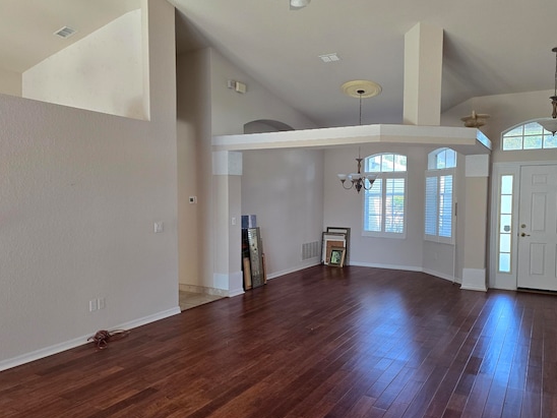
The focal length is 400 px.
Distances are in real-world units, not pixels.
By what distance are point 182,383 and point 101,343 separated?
1373mm

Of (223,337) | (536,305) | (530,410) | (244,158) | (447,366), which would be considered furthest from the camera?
(244,158)

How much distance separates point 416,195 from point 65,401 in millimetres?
7101

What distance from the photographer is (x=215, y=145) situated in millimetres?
6028

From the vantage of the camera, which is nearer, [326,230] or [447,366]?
[447,366]

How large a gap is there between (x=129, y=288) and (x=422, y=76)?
428 centimetres

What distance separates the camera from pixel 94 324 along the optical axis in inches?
167

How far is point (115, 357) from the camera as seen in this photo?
381 cm

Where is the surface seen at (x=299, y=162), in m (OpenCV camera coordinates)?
(0.44, -0.96, 8.38)

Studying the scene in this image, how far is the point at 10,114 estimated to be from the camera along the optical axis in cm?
358

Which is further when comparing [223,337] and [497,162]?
[497,162]

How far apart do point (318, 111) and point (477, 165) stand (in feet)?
10.2

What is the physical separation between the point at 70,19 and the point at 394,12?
13.4 ft

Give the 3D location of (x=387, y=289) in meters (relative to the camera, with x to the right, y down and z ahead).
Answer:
(1.83, 1.35, 6.69)

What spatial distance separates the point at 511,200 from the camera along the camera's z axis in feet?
21.4

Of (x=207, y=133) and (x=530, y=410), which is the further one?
(x=207, y=133)

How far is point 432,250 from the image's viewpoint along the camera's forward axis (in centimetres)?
788

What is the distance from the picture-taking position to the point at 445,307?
18.2 feet

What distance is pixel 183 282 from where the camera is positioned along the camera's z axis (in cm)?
656

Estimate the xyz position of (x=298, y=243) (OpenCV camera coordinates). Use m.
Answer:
(0.42, 0.73, 8.42)

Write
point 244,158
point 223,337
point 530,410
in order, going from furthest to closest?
point 244,158
point 223,337
point 530,410

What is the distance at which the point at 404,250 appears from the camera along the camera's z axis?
8.47 metres

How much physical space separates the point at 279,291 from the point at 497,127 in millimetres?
4467
